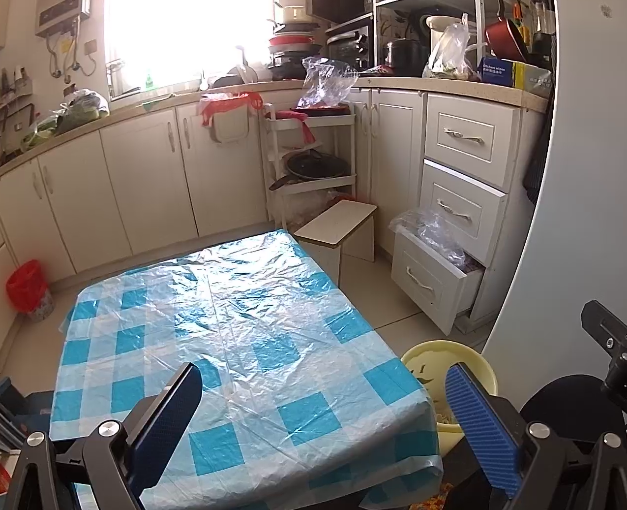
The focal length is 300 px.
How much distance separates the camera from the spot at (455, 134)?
28.0in.
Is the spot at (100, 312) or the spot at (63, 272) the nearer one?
The spot at (100, 312).
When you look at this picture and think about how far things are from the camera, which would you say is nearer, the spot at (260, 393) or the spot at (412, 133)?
The spot at (260, 393).
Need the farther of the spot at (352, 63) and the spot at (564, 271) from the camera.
The spot at (352, 63).
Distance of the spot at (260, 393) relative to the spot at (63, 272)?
60.0in.
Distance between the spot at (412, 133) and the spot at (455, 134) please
8.3in.
